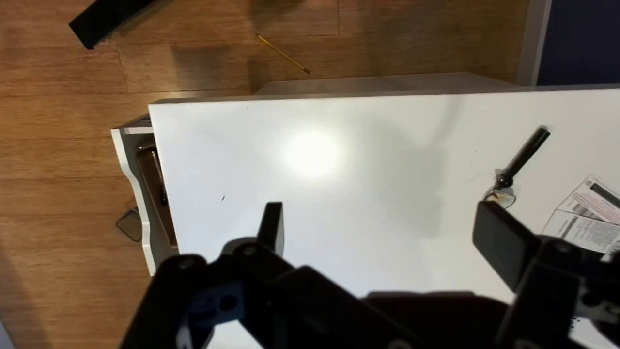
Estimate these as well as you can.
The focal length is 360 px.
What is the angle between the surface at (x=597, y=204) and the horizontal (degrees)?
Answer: 2
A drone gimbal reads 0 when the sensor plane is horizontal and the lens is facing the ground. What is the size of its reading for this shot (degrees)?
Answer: 22
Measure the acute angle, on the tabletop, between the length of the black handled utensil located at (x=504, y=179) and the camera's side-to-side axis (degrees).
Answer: 60
